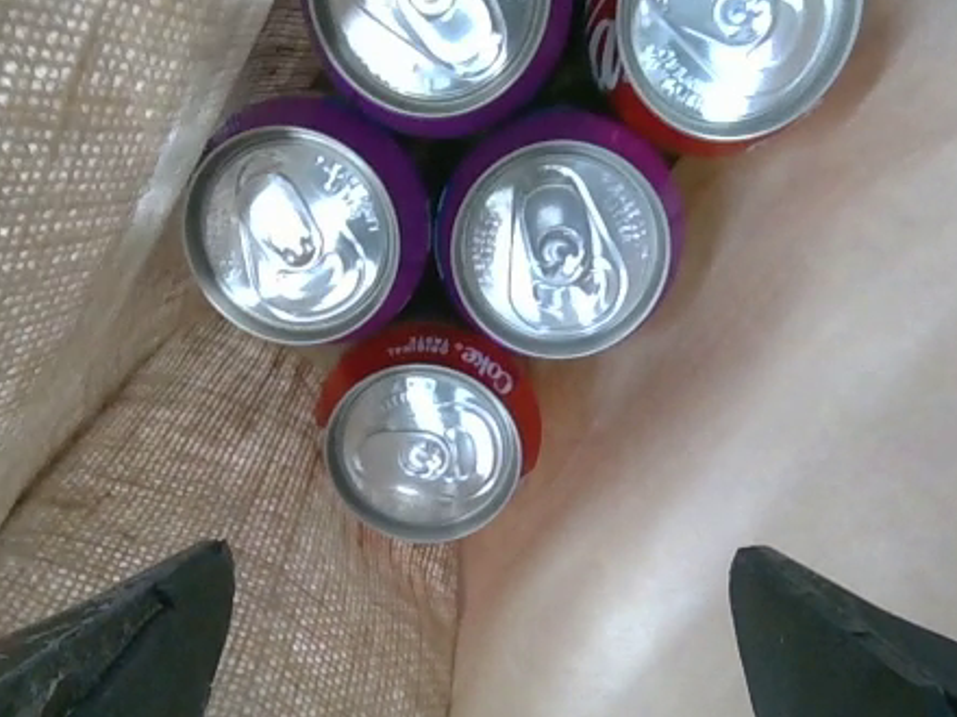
[request] Reading the image from right to left, which do you come to first, the beverage located at (307, 214) or the red Coke can located at (723, 7)?
[reply] the red Coke can
[request] Swinging the camera to the left, is the beverage located at (307, 214) lost from view earlier or later than the middle of the current shot?
[reply] later
